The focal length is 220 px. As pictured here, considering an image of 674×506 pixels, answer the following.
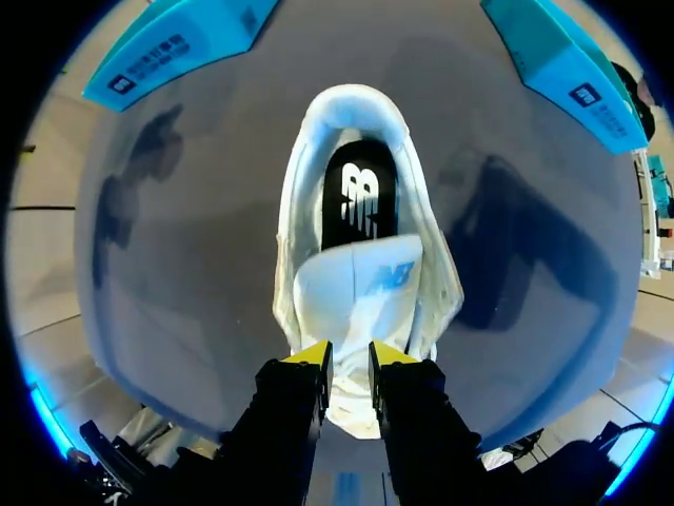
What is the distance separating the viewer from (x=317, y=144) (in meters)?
0.12

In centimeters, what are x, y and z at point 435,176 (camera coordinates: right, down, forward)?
(8.3, -8.2, 19.9)

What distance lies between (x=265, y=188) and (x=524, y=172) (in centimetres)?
30.1

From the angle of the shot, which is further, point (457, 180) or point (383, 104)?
point (457, 180)

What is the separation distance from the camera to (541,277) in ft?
0.68

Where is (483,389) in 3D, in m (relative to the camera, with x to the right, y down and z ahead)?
(0.179, 0.176, 0.222)

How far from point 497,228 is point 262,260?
9.85 inches

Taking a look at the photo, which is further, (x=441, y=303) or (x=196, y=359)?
(x=196, y=359)

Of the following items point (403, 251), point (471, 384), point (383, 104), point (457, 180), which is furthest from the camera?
point (471, 384)

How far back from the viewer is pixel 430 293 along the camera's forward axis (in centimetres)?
11.2

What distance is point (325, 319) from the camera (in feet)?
0.36

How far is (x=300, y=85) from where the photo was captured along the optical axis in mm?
189

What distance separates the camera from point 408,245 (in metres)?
0.11

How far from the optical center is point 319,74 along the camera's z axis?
0.614 ft

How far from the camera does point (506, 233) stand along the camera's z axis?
203 mm

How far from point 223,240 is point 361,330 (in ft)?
0.59

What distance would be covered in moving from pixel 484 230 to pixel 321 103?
19.9 centimetres

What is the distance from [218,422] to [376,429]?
0.27 m

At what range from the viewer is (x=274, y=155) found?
7.79 inches

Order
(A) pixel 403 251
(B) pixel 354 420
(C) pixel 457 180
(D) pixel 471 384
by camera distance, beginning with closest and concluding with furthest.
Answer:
(A) pixel 403 251, (B) pixel 354 420, (C) pixel 457 180, (D) pixel 471 384

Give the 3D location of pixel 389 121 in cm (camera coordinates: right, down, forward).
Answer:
(1.9, -6.8, 9.4)

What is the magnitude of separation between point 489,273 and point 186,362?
0.40 metres

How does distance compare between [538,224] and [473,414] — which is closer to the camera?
[538,224]
